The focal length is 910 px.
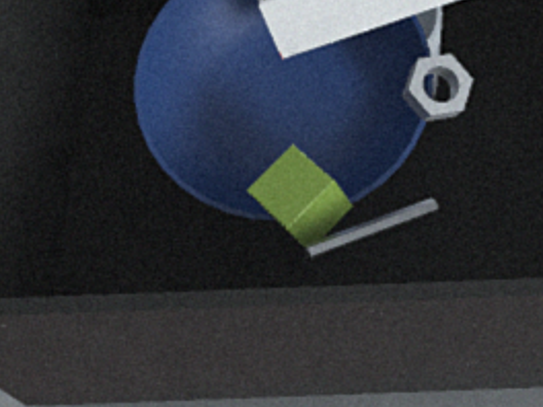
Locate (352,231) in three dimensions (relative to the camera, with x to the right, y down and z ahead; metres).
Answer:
(0.043, 0.014, 0.482)

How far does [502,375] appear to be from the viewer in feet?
1.72

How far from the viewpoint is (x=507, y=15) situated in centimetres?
66.4

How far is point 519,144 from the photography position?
2.025ft

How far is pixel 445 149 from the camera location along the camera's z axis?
0.62 m

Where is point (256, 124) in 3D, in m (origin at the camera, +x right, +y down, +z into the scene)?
(-0.009, -0.049, 0.556)

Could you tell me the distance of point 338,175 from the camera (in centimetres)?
53.2

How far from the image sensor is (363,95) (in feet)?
1.81

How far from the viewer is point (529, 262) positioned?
581 millimetres

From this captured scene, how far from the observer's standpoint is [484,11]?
2.191 ft

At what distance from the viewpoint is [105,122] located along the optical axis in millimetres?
665
